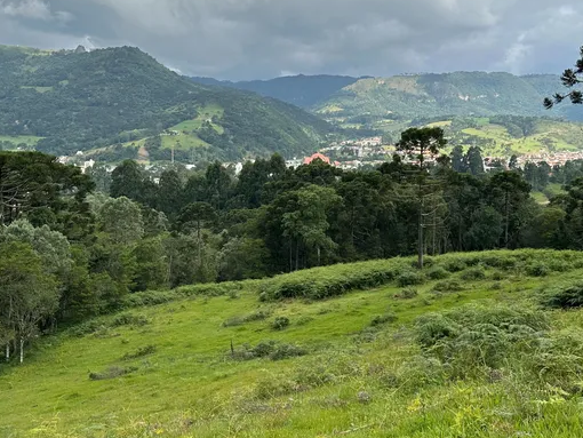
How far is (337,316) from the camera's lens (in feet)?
105

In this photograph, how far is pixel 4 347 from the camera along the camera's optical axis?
3928cm

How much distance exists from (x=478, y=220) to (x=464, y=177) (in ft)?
21.2

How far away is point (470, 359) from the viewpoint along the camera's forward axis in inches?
398

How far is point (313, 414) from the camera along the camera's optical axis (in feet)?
31.7

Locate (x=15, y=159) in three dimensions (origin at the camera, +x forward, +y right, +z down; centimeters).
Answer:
(4730, -2500, -556)

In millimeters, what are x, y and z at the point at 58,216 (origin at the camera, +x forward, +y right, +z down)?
(53576, -23712, -416)

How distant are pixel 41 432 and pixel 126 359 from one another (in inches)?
612

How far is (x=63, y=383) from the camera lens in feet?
93.4

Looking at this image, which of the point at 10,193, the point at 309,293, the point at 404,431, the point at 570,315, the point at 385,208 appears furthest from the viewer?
the point at 385,208

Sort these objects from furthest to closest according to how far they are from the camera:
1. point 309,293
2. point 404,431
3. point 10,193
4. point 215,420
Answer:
point 10,193, point 309,293, point 215,420, point 404,431

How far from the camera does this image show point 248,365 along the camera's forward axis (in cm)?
2340

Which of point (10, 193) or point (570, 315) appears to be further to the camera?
point (10, 193)

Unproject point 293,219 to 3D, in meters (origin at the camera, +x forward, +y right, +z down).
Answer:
(61.42, 0.35, -0.13)

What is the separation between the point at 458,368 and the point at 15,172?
4918cm

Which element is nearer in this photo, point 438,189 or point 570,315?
point 570,315

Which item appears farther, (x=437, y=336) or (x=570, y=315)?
(x=570, y=315)

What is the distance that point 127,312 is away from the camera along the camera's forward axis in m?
47.3

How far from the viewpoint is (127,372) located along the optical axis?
28.2 meters

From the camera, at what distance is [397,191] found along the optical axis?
47.5m

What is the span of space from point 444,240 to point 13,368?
52.8m

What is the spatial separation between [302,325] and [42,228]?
25861 mm

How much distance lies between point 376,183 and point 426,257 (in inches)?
921
